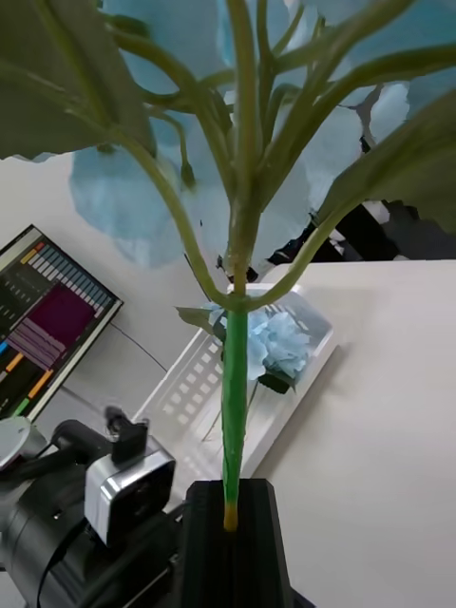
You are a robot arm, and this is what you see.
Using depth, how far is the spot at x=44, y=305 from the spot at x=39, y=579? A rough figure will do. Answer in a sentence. The estimated distance from the spot at x=39, y=579 to the spot at x=44, y=305 is 72 inches.
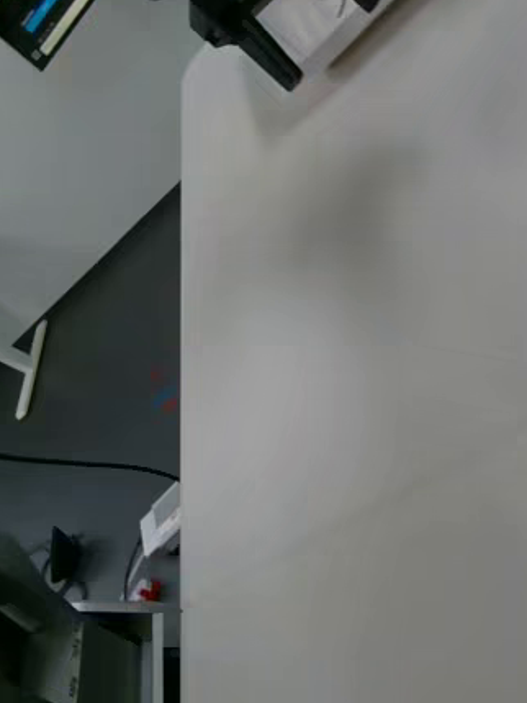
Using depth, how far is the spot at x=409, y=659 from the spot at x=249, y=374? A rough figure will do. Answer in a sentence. The estimated distance from the spot at x=249, y=374 to the spot at x=409, y=659 is 10 inches.
